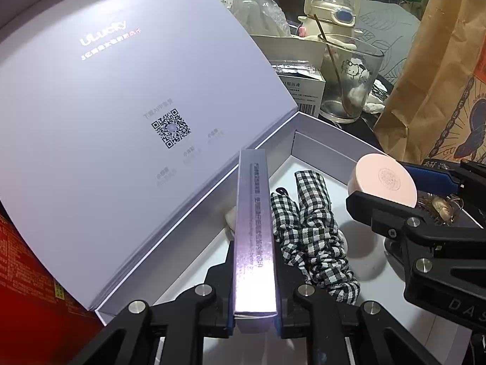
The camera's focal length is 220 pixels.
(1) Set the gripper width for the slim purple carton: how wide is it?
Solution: approx. 1.7 cm
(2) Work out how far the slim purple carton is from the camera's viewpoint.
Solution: approx. 9.8 cm
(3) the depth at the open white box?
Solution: approx. 18.4 cm
